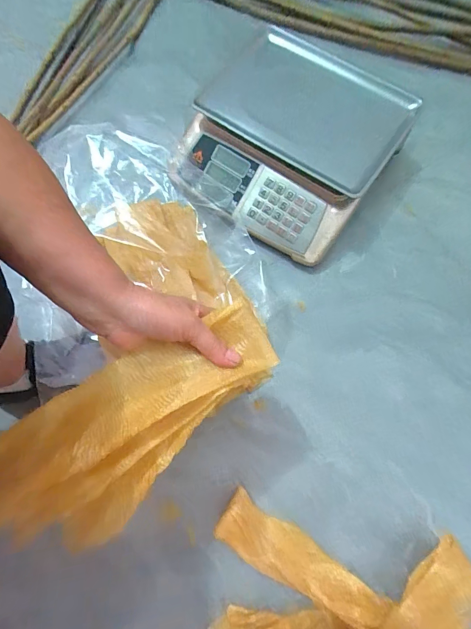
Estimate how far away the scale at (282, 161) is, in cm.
57.3
